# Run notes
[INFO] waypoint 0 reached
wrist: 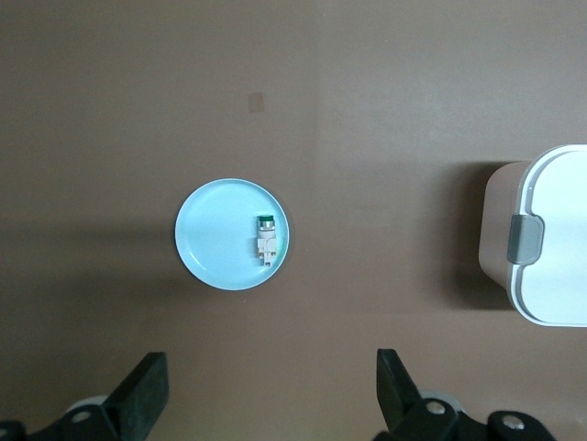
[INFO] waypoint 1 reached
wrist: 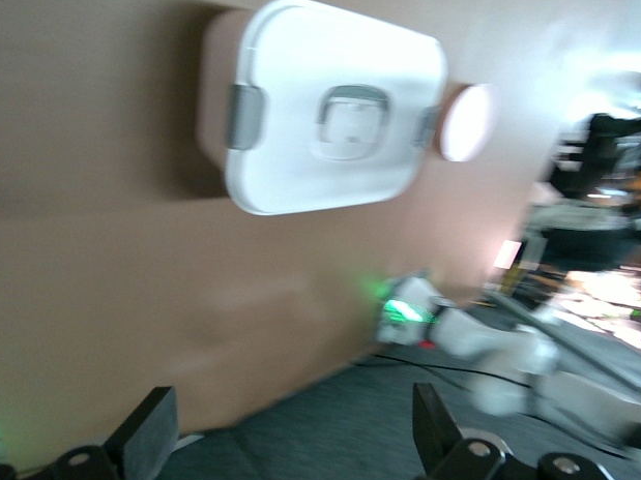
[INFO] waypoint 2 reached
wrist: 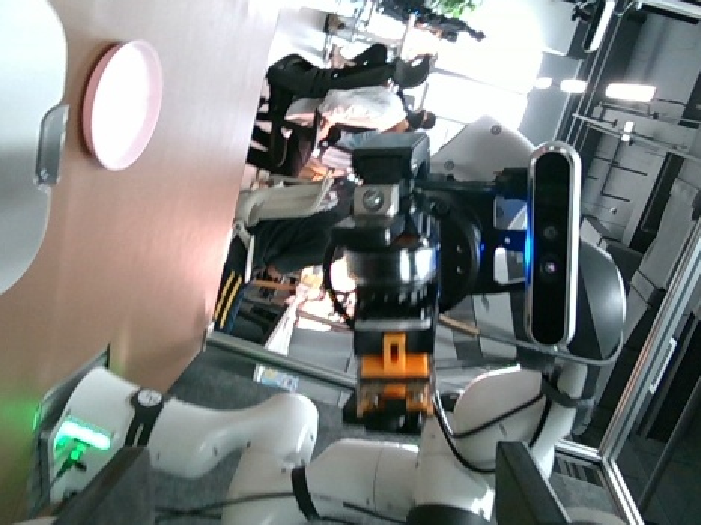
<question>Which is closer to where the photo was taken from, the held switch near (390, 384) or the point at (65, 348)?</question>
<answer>held switch near (390, 384)</answer>
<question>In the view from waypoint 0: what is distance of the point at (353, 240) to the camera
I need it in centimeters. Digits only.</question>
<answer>60.1</answer>
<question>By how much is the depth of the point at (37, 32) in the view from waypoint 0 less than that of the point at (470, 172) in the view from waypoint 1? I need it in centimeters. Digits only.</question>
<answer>56.2</answer>
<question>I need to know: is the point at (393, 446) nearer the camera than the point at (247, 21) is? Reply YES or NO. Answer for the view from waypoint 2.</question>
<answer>YES.</answer>
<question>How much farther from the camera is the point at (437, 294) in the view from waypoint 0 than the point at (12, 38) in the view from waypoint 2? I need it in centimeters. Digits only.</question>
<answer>22.4</answer>
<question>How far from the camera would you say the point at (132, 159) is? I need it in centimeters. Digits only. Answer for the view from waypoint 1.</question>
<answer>51.2</answer>
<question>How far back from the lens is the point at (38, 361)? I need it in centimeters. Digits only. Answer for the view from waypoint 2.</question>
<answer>84.2</answer>
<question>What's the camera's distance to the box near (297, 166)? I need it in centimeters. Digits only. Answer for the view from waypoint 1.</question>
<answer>48.9</answer>
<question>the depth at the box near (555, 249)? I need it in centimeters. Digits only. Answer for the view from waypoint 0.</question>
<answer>45.1</answer>
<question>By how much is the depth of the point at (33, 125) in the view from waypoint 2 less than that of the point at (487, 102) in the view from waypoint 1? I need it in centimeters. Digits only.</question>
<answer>52.3</answer>
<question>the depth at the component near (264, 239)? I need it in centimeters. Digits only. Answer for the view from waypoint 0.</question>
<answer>56.4</answer>
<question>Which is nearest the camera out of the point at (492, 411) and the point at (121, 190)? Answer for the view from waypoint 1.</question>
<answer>point at (121, 190)</answer>
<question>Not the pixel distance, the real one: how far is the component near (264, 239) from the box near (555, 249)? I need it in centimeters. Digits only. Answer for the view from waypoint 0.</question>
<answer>39.8</answer>
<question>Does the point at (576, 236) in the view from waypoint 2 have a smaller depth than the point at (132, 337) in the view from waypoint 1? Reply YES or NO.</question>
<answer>YES.</answer>
